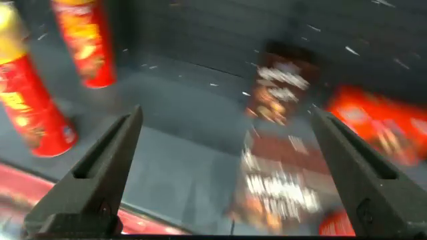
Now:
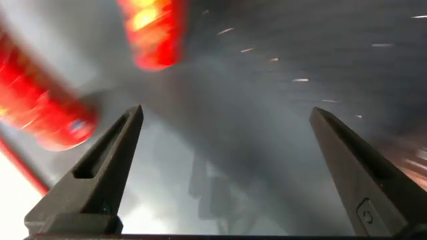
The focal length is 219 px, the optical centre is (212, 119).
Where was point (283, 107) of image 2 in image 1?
[199, 91]
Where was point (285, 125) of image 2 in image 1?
[204, 101]
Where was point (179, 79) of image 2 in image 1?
[119, 92]
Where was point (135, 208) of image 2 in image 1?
hidden
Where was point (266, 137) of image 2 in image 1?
[193, 111]
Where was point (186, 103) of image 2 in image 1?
[129, 105]
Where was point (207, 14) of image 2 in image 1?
[129, 45]
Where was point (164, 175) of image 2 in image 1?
hidden
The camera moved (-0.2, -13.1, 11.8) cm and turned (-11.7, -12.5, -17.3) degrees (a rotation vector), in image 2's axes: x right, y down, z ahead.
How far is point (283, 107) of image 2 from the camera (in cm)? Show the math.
Match in image 1: (199, 91)
Lens distortion: small
Without the rotation = (199, 91) rotated by (11.7, 12.5, 17.3) degrees = (264, 48)
Disparity in y = 48 - 107 = -59 px
Pixels from centre = 48 - 119 = -71 px
Depth = (focal length * move down - pixels from centre * move ahead) / disparity = (219 * (-13.1) - (-71) * 11.8) / (-59) = (-2868.9 - (-837.8)) / (-59) = -2031.1 / (-59) = 34.4 cm
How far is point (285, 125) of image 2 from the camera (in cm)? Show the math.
Match in image 1: (204, 101)
Lens distortion: small
Without the rotation = (204, 101) rotated by (11.7, 12.5, 17.3) degrees = (265, 60)
Disparity in y = 60 - 125 = -65 px
Pixels from centre = 60 - 119 = -59 px
Depth = (focal length * move down - pixels from centre * move ahead) / disparity = (219 * (-13.1) - (-59) * 11.8) / (-65) = (-2868.9 - (-696.2)) / (-65) = -2172.7 / (-65) = 33.4 cm
